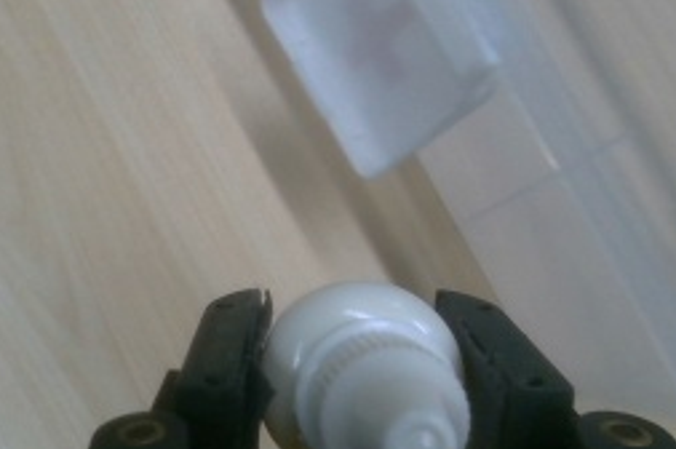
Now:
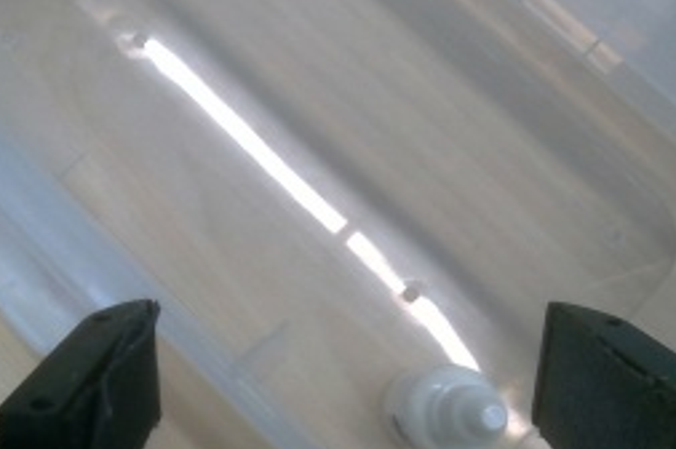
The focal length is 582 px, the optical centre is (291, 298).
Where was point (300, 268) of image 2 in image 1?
[523, 132]
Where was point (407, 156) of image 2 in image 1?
[652, 54]
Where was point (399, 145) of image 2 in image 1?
[648, 42]
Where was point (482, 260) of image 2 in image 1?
out of view
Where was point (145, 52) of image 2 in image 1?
out of view
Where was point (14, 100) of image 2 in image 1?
out of view
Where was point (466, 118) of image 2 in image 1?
out of view
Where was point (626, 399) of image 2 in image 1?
on the gripper
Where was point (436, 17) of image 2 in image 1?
out of view
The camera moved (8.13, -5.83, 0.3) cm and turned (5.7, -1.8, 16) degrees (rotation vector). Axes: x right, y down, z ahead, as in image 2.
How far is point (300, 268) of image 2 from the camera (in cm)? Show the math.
Match in image 1: (523, 132)
Lens distortion: small
Corrected for the turn = (523, 132) rotated by (-5.7, 1.8, -16) degrees = (491, 132)
Parallax in x = 491 − 300 = 191 px
Pixels from centre = 491 − 291 = 200 px
Depth = (focal length × move right − pixels from centre × move ahead) ÷ parallax = (582 × 8.13 − 200 × 0.3) ÷ 191 = (4731.66 − 60) ÷ 191 = 4671.66 ÷ 191 = 24.5 cm
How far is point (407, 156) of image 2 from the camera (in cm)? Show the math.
Match in image 1: (652, 54)
Lens distortion: small
Corrected for the turn = (652, 54) rotated by (-5.7, 1.8, -16) degrees = (589, 27)
Parallax in x = 589 − 407 = 182 px
Pixels from centre = 589 − 291 = 298 px
Depth = (focal length × move right − pixels from centre × move ahead) ÷ parallax = (582 × 8.13 − 298 × 0.3) ÷ 182 = (4731.66 − 89.4) ÷ 182 = 4642.26 ÷ 182 = 25.5 cm
